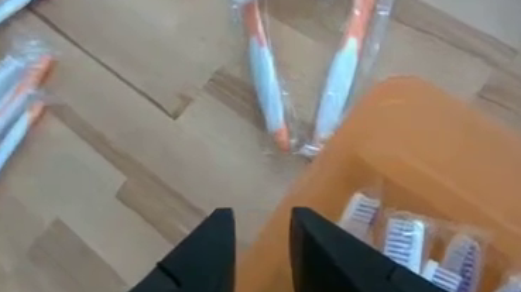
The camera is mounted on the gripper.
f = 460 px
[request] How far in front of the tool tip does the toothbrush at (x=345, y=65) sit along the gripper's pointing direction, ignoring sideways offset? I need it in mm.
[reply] 162
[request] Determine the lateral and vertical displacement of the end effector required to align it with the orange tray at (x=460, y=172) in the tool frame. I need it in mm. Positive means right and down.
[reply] [+109, +36]
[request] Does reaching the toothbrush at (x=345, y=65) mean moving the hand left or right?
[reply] right
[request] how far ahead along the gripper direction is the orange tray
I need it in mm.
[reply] 121
